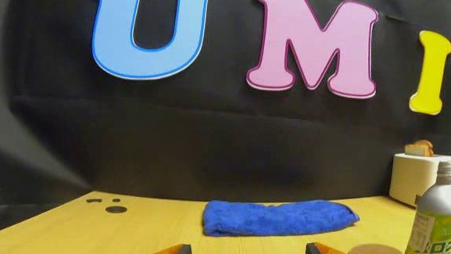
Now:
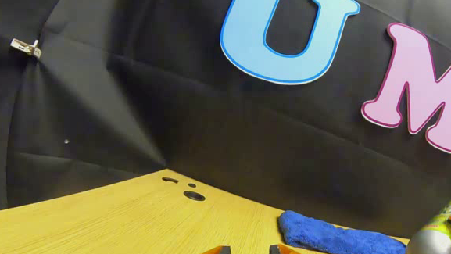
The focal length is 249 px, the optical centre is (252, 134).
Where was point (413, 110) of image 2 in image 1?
[305, 65]
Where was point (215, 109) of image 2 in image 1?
[108, 120]
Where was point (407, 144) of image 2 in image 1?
[311, 101]
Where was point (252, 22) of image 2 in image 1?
[118, 27]
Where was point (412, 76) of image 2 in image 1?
[293, 32]
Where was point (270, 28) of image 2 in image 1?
[135, 28]
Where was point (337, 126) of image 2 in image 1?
[230, 103]
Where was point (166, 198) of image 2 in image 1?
[87, 217]
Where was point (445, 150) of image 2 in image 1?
[358, 96]
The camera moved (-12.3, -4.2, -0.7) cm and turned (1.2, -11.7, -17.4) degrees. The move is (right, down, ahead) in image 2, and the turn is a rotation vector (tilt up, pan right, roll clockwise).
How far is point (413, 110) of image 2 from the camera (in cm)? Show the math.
Match in image 1: (305, 65)
Lens distortion: too large to triangulate
Depth ≈ 54.4 cm
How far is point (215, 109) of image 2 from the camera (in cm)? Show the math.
Match in image 1: (108, 120)
Lens distortion: too large to triangulate
Depth ≈ 62.3 cm
